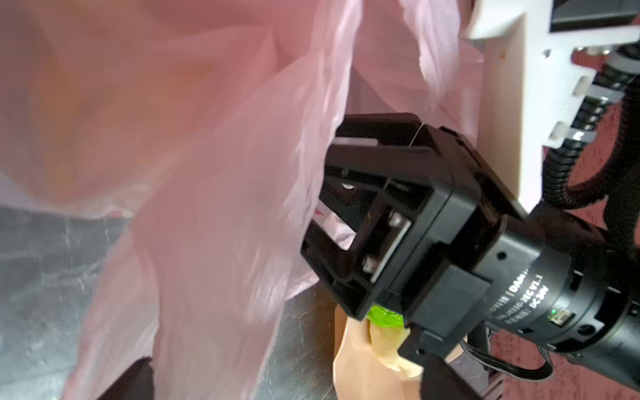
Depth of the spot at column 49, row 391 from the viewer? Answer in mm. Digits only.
184
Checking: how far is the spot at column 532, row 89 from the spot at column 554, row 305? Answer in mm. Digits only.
78
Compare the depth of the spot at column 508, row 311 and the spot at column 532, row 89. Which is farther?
spot at column 508, row 311
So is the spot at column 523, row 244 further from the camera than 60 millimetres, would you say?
Yes.
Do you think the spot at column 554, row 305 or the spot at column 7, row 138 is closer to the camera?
spot at column 554, row 305
